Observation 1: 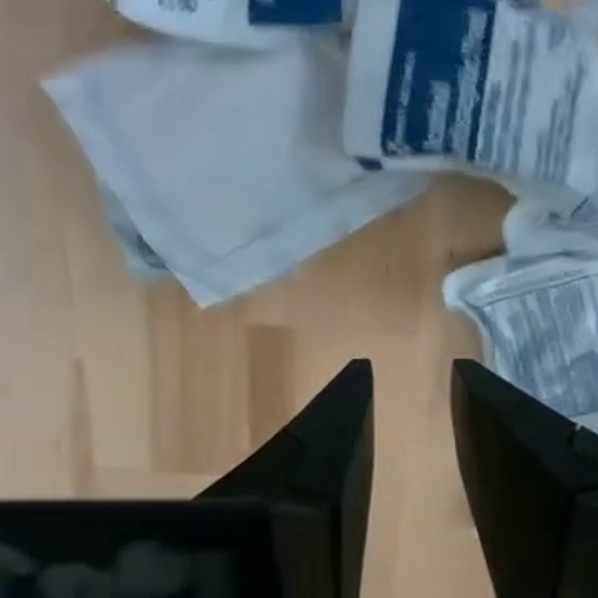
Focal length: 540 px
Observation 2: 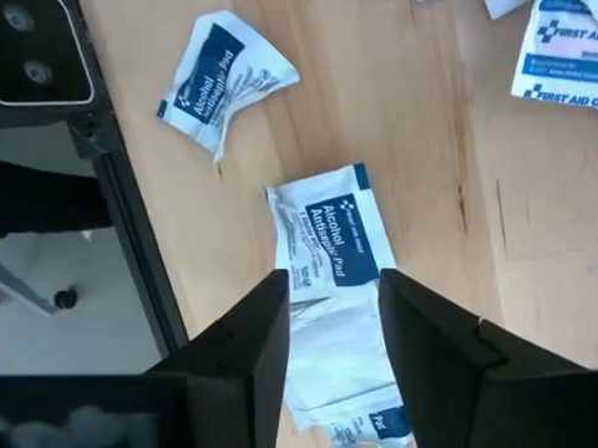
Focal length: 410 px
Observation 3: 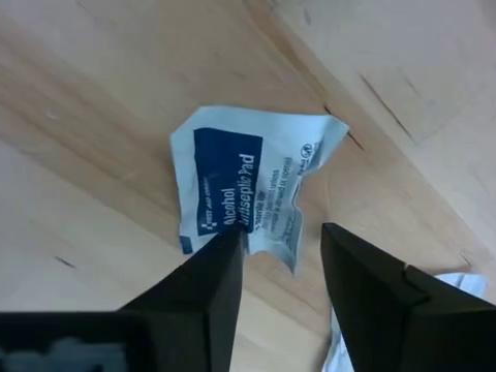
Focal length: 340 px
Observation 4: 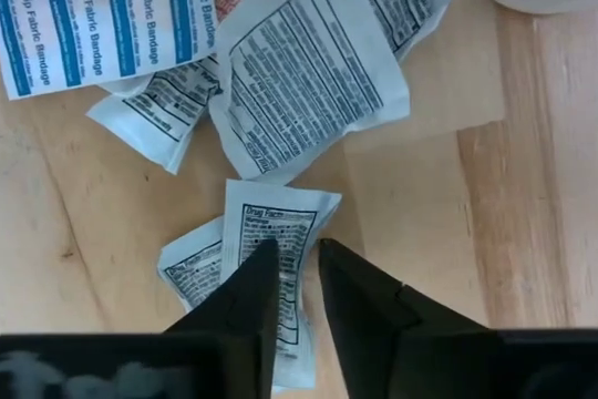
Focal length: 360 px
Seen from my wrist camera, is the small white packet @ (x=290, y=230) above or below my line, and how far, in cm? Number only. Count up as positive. 1.0
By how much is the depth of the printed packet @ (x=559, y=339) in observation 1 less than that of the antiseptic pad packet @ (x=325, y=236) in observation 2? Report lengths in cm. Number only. 2.1
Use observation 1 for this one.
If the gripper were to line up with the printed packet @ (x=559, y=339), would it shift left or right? right
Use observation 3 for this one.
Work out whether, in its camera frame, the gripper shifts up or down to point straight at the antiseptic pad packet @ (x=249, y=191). up
